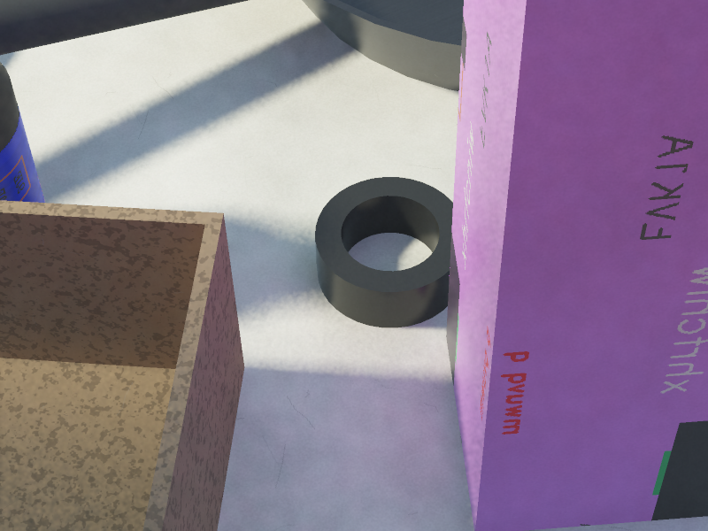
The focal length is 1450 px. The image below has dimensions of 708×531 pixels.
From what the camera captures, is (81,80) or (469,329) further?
(81,80)

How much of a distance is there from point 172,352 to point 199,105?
0.121 metres

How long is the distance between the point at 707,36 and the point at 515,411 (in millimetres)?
129

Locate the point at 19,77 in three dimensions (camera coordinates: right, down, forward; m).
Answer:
(-0.126, -0.071, 0.546)

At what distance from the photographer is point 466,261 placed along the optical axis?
0.391 m

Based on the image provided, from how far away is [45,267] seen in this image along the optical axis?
0.422 meters

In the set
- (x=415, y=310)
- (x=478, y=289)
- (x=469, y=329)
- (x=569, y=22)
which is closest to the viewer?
(x=569, y=22)

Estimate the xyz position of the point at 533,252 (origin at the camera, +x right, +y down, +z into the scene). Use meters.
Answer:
(0.040, -0.003, 0.321)

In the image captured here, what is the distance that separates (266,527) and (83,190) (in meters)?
0.151

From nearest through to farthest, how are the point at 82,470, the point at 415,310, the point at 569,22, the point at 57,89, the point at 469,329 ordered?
the point at 569,22, the point at 469,329, the point at 82,470, the point at 415,310, the point at 57,89

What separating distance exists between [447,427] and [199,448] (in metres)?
0.092

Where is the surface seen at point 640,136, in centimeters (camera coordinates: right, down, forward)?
(5.8, -2.6, 29.4)

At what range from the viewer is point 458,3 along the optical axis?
56.1cm

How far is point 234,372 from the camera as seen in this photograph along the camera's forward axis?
1.445 ft

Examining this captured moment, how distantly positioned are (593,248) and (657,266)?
18mm

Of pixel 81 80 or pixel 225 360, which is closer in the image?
pixel 225 360

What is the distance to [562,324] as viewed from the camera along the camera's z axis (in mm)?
343

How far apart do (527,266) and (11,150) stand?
18.1 centimetres

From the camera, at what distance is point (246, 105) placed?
534 mm

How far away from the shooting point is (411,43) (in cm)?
50.0

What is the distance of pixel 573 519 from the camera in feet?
1.373

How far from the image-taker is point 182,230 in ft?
1.321
